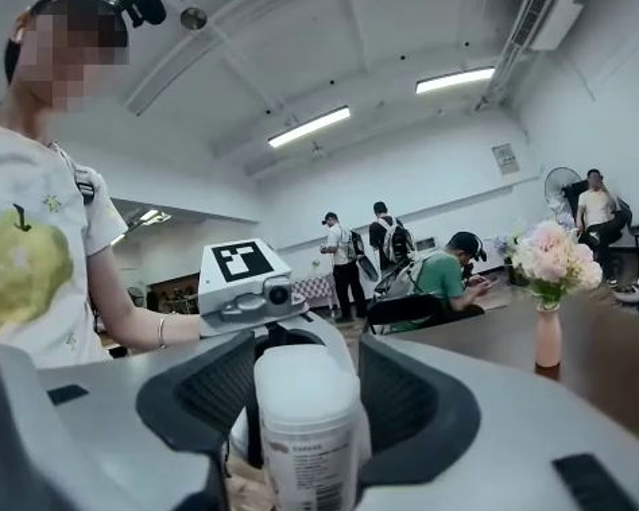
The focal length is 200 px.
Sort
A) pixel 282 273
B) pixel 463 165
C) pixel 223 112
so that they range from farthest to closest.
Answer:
pixel 463 165, pixel 223 112, pixel 282 273

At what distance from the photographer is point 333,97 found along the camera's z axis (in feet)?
8.003

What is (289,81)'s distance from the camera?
204.6cm

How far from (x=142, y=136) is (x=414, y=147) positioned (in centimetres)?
414.1

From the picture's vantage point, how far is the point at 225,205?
3.120 metres

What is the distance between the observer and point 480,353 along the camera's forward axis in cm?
44.5

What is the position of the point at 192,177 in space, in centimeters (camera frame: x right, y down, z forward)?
(-185.1, -110.7, 250.5)

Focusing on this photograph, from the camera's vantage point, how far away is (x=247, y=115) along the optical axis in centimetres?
247.9

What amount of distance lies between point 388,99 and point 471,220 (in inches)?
94.75

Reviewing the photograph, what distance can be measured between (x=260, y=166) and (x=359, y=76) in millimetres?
2376

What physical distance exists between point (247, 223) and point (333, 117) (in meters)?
2.500

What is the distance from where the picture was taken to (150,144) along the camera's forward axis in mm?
1857

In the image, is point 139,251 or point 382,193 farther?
point 139,251

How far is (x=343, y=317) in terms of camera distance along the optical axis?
3.148 meters

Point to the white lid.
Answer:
(305, 374)

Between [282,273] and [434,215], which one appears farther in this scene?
[434,215]

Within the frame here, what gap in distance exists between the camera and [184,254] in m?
4.249

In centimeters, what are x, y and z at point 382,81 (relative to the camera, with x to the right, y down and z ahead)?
(93.3, -243.1, 224.0)
